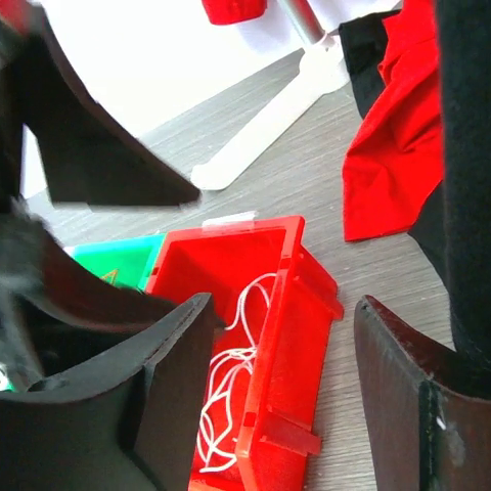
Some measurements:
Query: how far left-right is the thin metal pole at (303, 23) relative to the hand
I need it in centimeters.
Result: Maybe 1.7 cm to the right.
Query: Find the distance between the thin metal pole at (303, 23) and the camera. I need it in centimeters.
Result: Roughly 41.9 cm.
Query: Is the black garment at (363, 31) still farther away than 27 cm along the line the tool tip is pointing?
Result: Yes
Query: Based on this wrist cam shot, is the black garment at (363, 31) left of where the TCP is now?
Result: No
